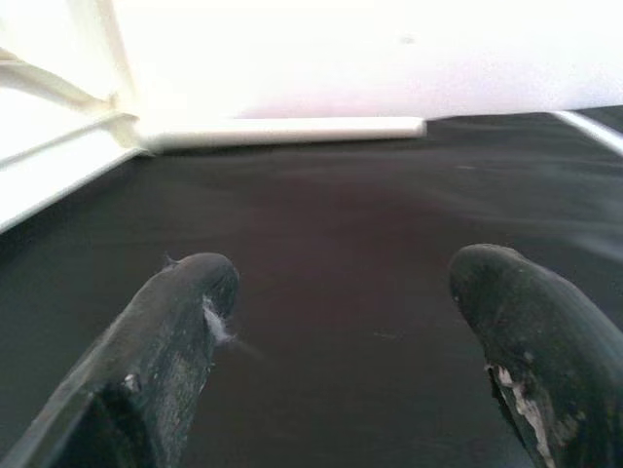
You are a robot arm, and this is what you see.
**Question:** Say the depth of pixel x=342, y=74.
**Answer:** approximately 56.8cm

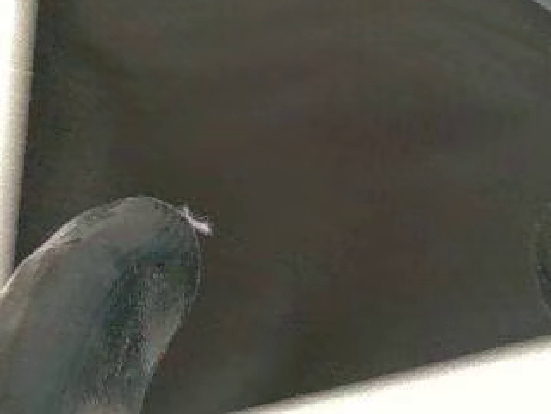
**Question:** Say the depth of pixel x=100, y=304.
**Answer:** approximately 7.1cm

